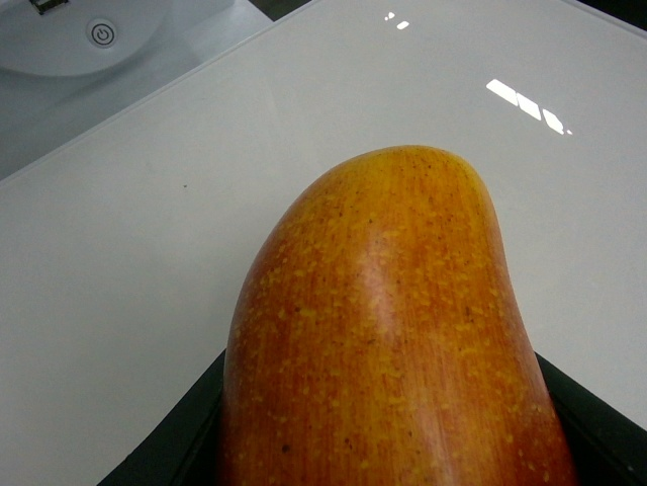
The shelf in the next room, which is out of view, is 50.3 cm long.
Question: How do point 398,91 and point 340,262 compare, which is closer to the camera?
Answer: point 340,262

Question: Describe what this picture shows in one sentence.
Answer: A large speckled orange-red mango is seen close up above a glossy white surface, with a dark part on either side of it and a round power symbol in the top left corner.

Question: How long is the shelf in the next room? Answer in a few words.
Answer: 50.3 cm

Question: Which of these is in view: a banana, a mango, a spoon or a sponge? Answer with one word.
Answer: Mango

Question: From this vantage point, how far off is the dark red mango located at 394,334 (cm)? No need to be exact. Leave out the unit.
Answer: 6

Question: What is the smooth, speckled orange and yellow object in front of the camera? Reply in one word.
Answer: Mango

